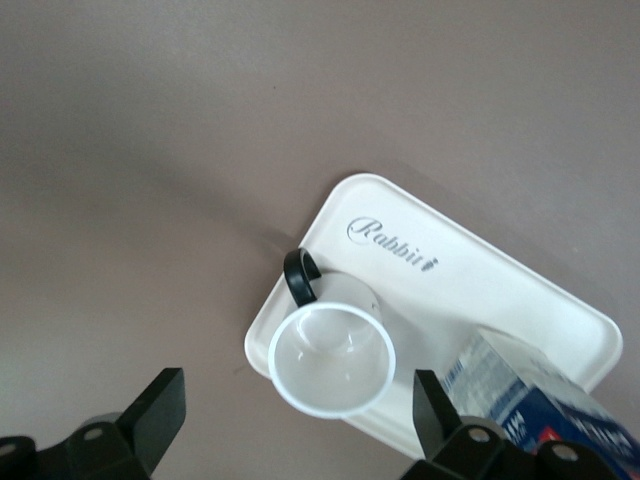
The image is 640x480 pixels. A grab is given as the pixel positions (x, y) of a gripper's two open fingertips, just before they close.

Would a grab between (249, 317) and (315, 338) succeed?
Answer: Yes

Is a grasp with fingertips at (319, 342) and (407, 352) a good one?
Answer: Yes

